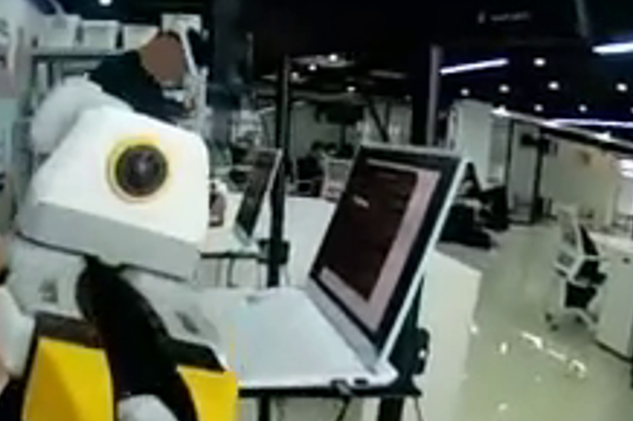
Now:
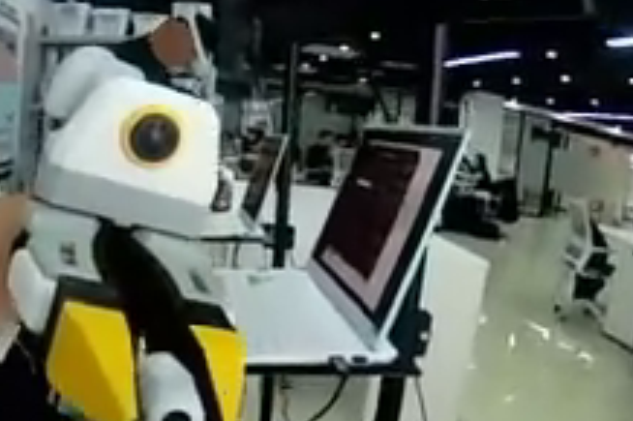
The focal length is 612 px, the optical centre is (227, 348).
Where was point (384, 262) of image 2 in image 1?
[384, 284]
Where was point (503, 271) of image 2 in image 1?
[495, 280]
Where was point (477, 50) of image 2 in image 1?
[466, 59]
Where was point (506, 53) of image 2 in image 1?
[495, 61]
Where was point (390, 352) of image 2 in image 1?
[390, 374]
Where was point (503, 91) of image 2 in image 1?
[492, 99]
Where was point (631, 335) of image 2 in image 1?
[623, 343]
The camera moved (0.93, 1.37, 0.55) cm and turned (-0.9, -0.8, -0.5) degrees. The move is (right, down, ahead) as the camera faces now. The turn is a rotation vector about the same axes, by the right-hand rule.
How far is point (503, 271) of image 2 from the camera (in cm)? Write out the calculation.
Match in image 1: (495, 280)
Lens distortion: too large to triangulate
Depth by eye ~ 499.7 cm
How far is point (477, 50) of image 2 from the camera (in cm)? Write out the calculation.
Match in image 1: (466, 59)
Lens distortion: too large to triangulate
Depth by eye ~ 474.7 cm
